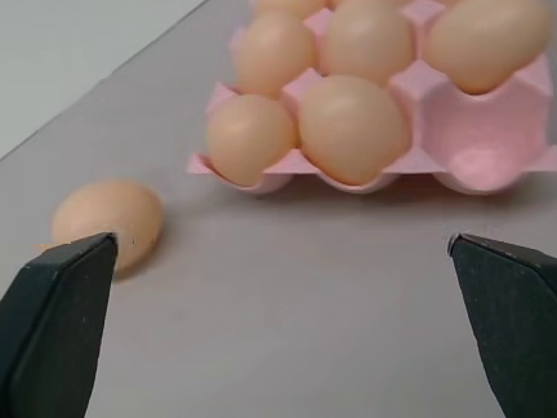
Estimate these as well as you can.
Am I right that the spot at <163, 194> is closer to the camera than the egg near <107, 219>, or not? Return a boolean. false
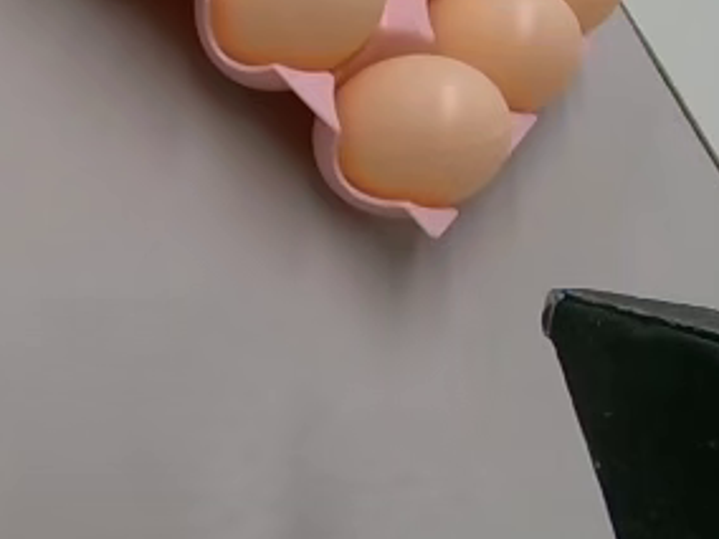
Am I right that the spot at <712, 401> is closer to the camera than the spot at <467, 148>, or not? Return a boolean. true
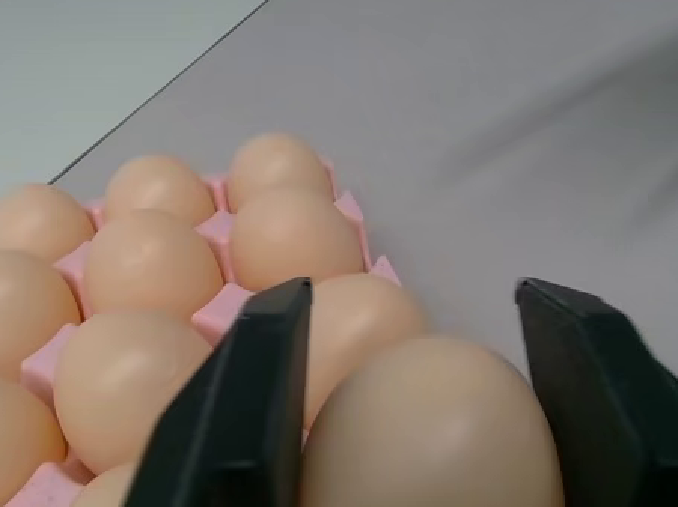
Am I right that the egg near <433, 474> is closer to the camera than the spot at <534, 238>, or not? Return a boolean. true
